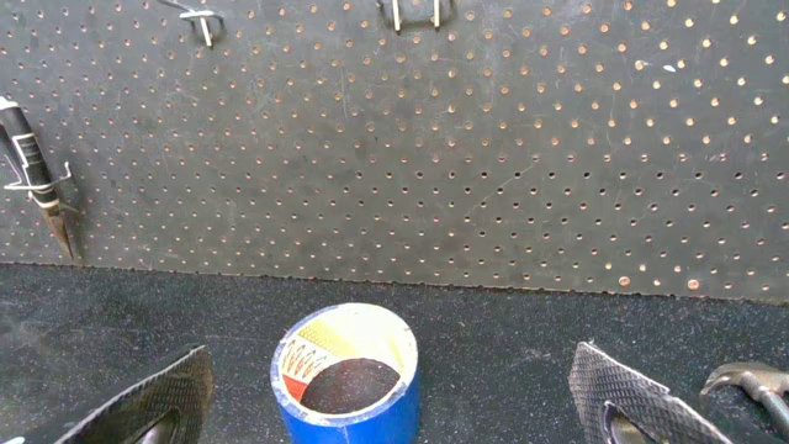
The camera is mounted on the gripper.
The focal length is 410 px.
What move do the gripper fingers need, in their own frame, to reach the blue tape roll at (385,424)? Tell me briefly. 0.5 cm left, 11.2 cm down and 5.9 cm forward.
Is the fingertip distance to the hammer shorter than 20 cm? No
Is the gripper to the left of the pegboard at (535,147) in the image? Yes
Would the gripper still be short of the pegboard after advancing 30 cm in the direction it points? No
